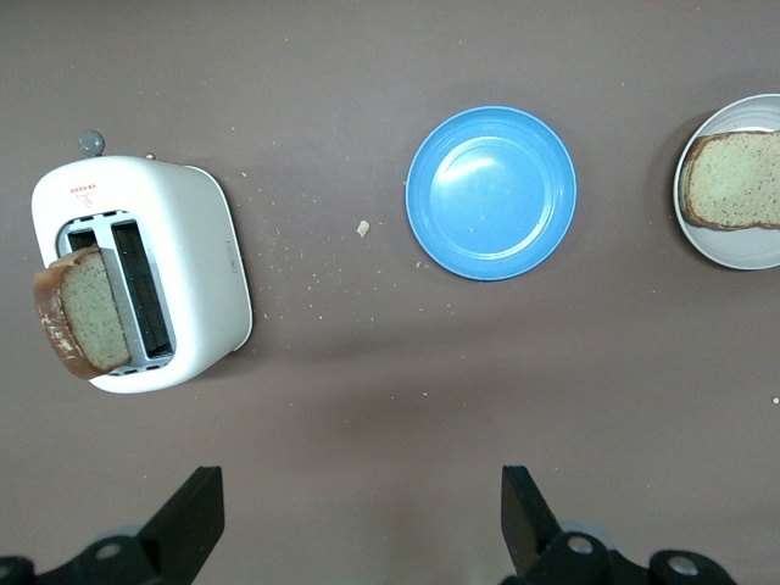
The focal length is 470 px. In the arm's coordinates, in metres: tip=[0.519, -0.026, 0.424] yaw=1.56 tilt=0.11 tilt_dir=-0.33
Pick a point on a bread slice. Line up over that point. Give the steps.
Bread slice: at (74, 297)
Going straight down, the gripper lands at: (397, 281)
Offset right in the picture ≈ -0.257 m
Offset up in the picture ≈ 0.023 m, after correcting for the viewing angle (in raw pixels, the point is below the landing spot)
Picture right, in the arm's axes = (cos(yaw), sin(yaw)) = (cos(1.56), sin(1.56)) = (0.011, 1.000)
Picture up, in the arm's axes = (-sin(yaw), cos(yaw)) = (-1.000, 0.011)
Move = offset right × picture right + offset up × picture up = -0.257 × (0.011, 1.000) + 0.023 × (-1.000, 0.011) = (-0.026, -0.257) m
Target = tip + move = (0.519, -0.026) + (-0.026, -0.257) = (0.493, -0.283) m
Length of the move = √((-0.026)² + (-0.257)²) = 0.258 m
Lined up before the move (within 0.02 m)? 0.258 ≥ 0.02, so no
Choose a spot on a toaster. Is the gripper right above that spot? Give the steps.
Toaster: at (155, 216)
Going straight down, the gripper lands at: (397, 281)
Offset right in the picture ≈ -0.212 m
Offset up in the picture ≈ 0.088 m
Picture right, in the arm's axes = (cos(yaw), sin(yaw)) = (cos(1.56), sin(1.56)) = (0.011, 1.000)
Picture up, in the arm's axes = (-sin(yaw), cos(yaw)) = (-1.000, 0.011)
Move = offset right × picture right + offset up × picture up = -0.212 × (0.011, 1.000) + 0.088 × (-1.000, 0.011) = (-0.090, -0.211) m
Target = tip + move = (0.519, -0.026) + (-0.090, -0.211) = (0.429, -0.237) m
Length of the move = √((-0.090)² + (-0.211)²) = 0.229 m
Lined up (within 0.02 m)? 0.229 ≥ 0.02, so no
